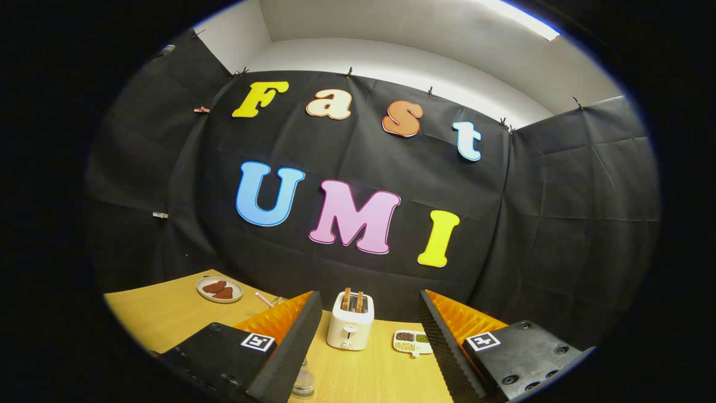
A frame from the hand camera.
If I'm looking through this camera, how far away is the surface at <379, 65>?
A. 1.05 metres
B. 2.21 metres
C. 3.21 metres
D. 1.53 metres
A. 1.05 metres
Estimate how far from the lens the surface at <275, 186> is.
A. 0.83 metres
B. 0.55 metres
A. 0.83 metres
Which is closer to the camera if you compare the surface at <204, 194> and the surface at <487, 83>?
A. the surface at <204, 194>
B. the surface at <487, 83>
A. the surface at <204, 194>
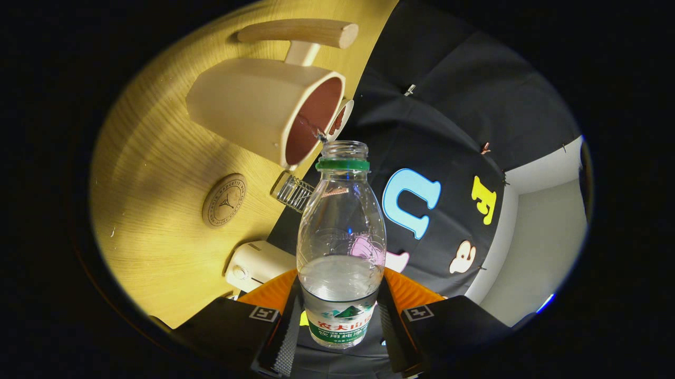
If I'm looking through this camera, how far away is the cream cup at <253, 105>?
A. 0.39 metres
B. 0.05 metres
C. 0.11 metres
D. 0.20 metres
B. 0.05 metres
Estimate how far from the lens the surface at <358, 233> is.
A. 0.02 metres
B. 0.05 metres
C. 0.03 metres
D. 0.09 metres
D. 0.09 metres
Which is closer to the camera if you compare the surface at <426, 203> and the surface at <324, 298>?
A. the surface at <426, 203>
B. the surface at <324, 298>
B. the surface at <324, 298>
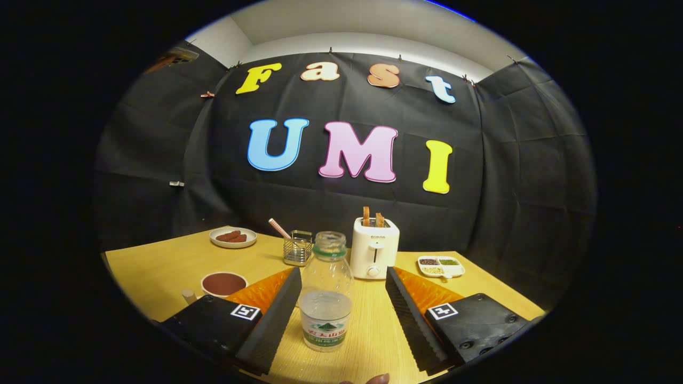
If I'm looking through this camera, how far away is the surface at <441, 96>?
A. 0.76 metres
B. 0.42 metres
C. 1.38 metres
A. 0.76 metres
Estimate how far from the lens the divided snack tray at <441, 265> is.
A. 0.48 metres
B. 0.27 metres
A. 0.48 metres
Which is closer to the camera if you compare the surface at <462, 266> and the white toaster at <374, 250>?
A. the white toaster at <374, 250>
B. the surface at <462, 266>
A. the white toaster at <374, 250>
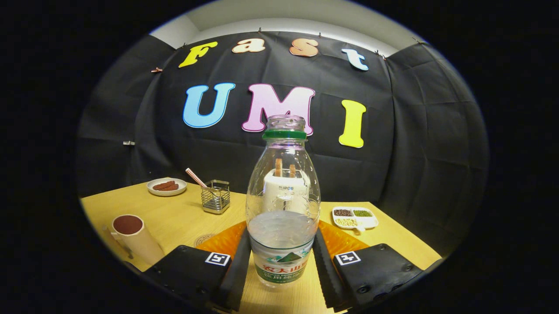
If I'm looking through this camera, how far away is the surface at <171, 147>?
A. 1.22 metres
B. 0.67 metres
C. 0.20 metres
D. 0.36 metres
B. 0.67 metres
Estimate how far from the lens the surface at <173, 223> is.
A. 0.72 metres
B. 0.45 metres
C. 0.28 metres
C. 0.28 metres
Which is closer to the camera if you compare the surface at <406, 159> and the surface at <231, 247>?
A. the surface at <231, 247>
B. the surface at <406, 159>
A. the surface at <231, 247>
